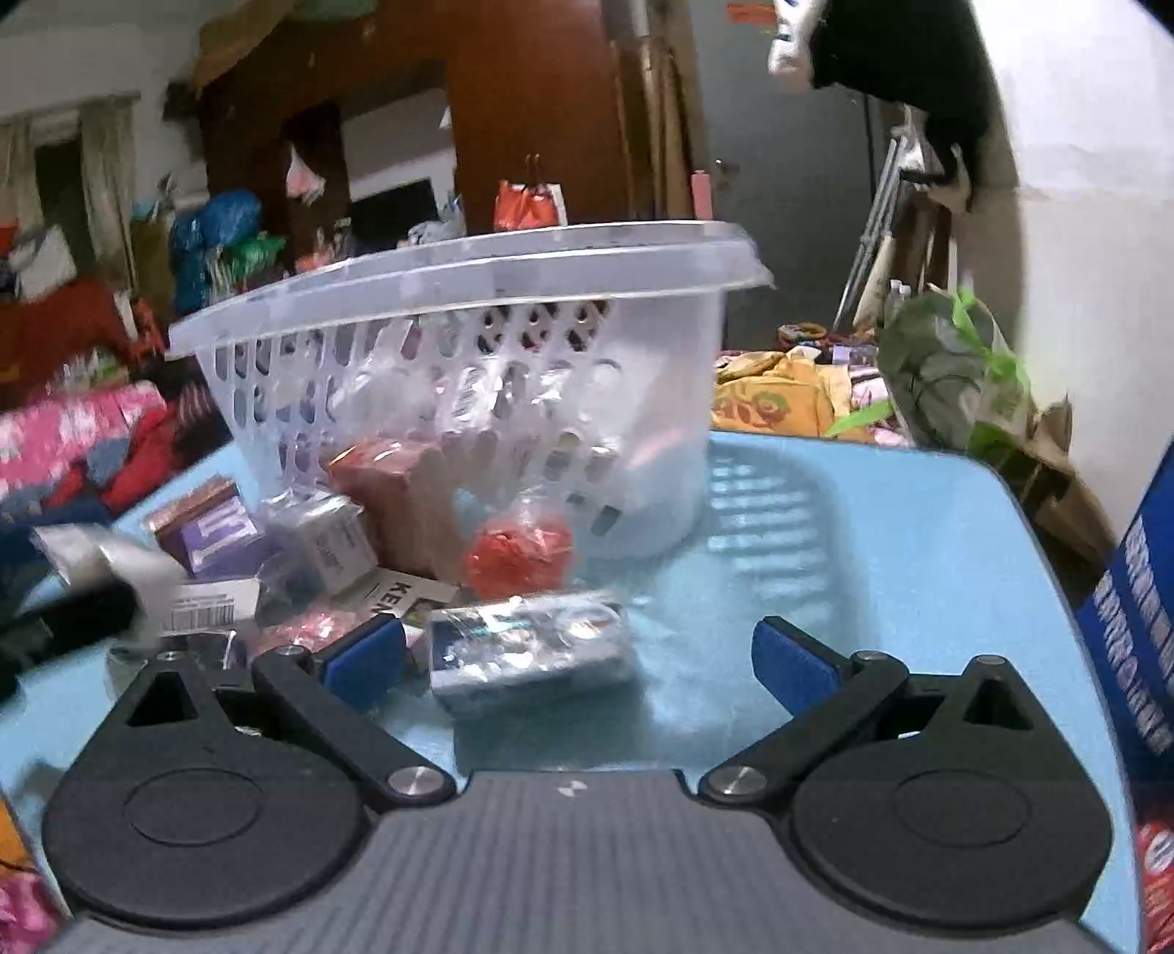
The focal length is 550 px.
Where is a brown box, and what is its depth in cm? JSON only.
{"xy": [397, 485], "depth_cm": 19.6}
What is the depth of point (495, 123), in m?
2.002
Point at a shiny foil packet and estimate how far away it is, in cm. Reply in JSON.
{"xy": [529, 650], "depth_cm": 15.6}
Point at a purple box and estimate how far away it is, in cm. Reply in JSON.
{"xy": [210, 536], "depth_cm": 20.8}
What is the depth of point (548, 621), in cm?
16.4
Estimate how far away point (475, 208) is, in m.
2.240
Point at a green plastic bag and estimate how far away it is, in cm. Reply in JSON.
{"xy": [947, 375], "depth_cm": 74.3}
